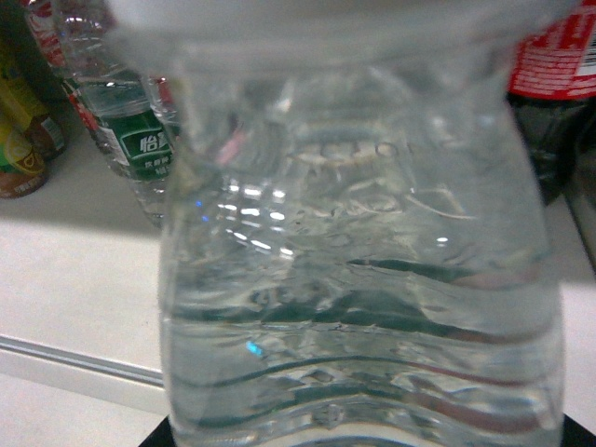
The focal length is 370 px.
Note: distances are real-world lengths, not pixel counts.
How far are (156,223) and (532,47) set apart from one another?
308 mm

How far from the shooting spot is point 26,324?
0.28 meters

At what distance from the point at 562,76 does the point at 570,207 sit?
12.9 centimetres

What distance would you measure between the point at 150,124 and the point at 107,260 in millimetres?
132

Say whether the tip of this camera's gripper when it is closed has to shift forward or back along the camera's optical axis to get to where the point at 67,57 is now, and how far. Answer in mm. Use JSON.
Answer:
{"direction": "forward", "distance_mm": 135}

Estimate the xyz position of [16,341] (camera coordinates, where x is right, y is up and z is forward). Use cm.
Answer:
(-21.3, -8.0, 27.4)

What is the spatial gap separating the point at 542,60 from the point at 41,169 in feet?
1.55

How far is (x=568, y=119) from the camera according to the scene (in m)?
0.24

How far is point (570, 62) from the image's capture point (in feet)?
0.70

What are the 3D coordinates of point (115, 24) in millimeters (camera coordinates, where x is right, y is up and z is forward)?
(-116, 128, 227)

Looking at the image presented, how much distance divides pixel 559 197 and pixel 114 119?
0.35 m

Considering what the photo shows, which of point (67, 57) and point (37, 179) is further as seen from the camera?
point (37, 179)

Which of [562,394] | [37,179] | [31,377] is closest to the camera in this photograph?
[562,394]

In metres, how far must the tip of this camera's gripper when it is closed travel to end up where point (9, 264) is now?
0.36

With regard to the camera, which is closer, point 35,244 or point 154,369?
point 154,369

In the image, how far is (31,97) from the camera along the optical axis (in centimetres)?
41.6

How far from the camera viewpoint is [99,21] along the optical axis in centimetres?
22.5

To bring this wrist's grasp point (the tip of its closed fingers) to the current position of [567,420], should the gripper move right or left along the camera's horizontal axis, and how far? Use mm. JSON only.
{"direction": "right", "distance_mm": 37}

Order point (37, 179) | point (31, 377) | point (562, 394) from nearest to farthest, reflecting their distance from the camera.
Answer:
point (562, 394), point (31, 377), point (37, 179)

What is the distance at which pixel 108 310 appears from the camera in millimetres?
283

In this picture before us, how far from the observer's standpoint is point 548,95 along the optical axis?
0.751 feet

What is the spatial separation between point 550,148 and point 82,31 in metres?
0.31

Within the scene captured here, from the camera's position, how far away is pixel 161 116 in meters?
0.23

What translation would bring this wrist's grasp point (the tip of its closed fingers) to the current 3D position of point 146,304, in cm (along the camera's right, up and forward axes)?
(-12.9, -3.1, 18.1)

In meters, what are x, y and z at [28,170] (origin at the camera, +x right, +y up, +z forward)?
(-0.294, 0.066, 0.394)

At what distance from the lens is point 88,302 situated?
0.29 meters
